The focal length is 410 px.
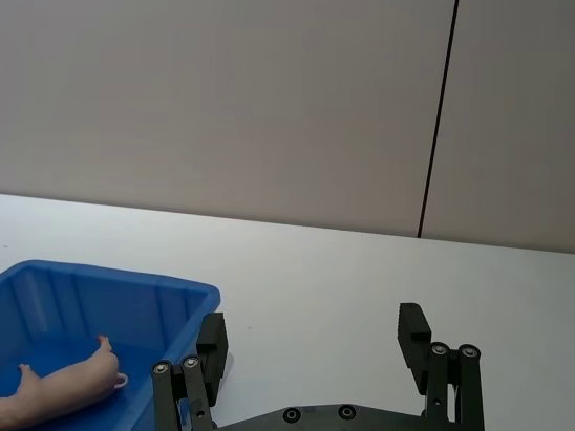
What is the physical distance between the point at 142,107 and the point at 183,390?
49.8 centimetres

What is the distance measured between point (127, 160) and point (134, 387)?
37.1cm

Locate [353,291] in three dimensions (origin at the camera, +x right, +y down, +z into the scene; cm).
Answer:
(7.1, 8.2, 44.7)

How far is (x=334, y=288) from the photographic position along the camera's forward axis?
44.8 centimetres

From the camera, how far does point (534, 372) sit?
34.0 cm

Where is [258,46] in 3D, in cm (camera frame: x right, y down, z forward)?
(-3.5, -20.5, 50.0)

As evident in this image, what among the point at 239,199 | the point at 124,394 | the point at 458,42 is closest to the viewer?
the point at 124,394

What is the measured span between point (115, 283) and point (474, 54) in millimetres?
436

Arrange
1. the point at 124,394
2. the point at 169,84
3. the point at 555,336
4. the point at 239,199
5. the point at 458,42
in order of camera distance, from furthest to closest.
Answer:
the point at 239,199, the point at 169,84, the point at 458,42, the point at 555,336, the point at 124,394

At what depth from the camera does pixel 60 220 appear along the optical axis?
58.2 centimetres

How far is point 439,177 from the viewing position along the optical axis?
0.521 m

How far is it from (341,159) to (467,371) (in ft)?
1.390

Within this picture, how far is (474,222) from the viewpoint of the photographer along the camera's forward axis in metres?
0.537

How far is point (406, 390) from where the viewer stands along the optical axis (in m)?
0.326

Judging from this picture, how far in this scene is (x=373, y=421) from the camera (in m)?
0.101

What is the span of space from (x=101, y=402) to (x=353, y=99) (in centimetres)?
40.5

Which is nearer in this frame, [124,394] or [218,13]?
[124,394]

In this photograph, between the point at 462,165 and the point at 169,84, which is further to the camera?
the point at 169,84

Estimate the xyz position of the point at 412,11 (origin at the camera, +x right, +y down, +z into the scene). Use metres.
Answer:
(0.139, -0.227, 0.450)

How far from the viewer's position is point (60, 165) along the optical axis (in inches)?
24.76

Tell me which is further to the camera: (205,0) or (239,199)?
(239,199)

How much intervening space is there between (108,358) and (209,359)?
0.198 m

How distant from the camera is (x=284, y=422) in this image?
0.103m
